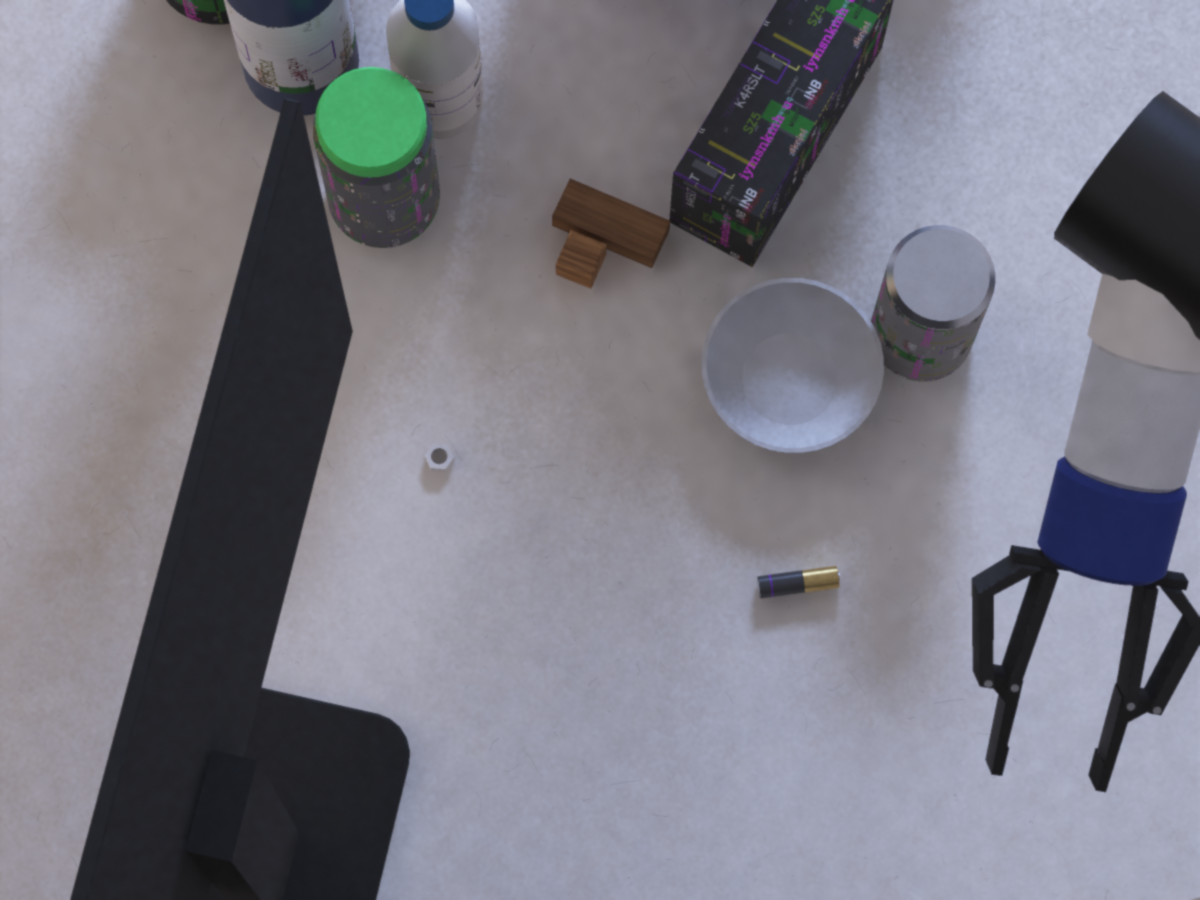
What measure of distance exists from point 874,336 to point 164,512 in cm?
45.8

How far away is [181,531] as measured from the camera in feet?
4.979

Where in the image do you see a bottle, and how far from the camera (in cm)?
(439,59), 200.2 cm

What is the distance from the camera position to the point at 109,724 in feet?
6.633

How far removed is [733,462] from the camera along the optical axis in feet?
6.782

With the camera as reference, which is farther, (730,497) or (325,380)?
(730,497)

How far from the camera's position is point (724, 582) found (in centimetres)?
204.7

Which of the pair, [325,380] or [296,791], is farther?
[296,791]

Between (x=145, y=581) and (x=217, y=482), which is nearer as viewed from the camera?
(x=217, y=482)

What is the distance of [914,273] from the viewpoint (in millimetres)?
1972

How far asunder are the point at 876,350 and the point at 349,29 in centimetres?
38.7

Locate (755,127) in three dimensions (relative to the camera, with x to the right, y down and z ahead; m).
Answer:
(0.096, -0.199, 2.023)

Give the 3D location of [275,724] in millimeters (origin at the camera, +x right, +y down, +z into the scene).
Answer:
(-199, 168, 2012)

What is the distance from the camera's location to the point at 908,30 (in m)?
2.143

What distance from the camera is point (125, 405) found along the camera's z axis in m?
2.074

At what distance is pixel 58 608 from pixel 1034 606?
2.070 ft

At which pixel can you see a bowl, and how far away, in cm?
(792,365), 207.9 cm

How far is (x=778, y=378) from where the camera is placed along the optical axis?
6.815 ft

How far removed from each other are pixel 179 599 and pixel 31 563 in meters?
0.530
